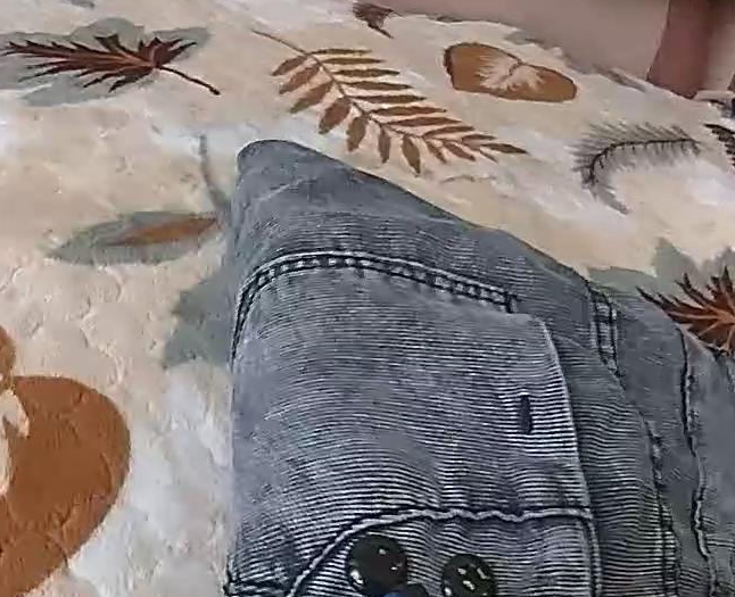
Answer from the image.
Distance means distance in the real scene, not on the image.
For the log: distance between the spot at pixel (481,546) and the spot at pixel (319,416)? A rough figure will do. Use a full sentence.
The distance from the spot at pixel (481,546) to the spot at pixel (319,416) is 52 millimeters.
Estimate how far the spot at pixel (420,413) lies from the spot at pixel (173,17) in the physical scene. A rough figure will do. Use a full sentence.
A straight line from the spot at pixel (173,17) to the spot at pixel (420,413) would be 402 millimeters long.
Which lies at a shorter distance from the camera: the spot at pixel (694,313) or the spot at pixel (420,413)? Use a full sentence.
Between the spot at pixel (694,313) and the spot at pixel (420,413), the one closer to the camera is the spot at pixel (420,413).
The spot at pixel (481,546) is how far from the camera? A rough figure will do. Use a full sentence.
Along the camera's viewing axis, the spot at pixel (481,546) is 163 millimeters out.
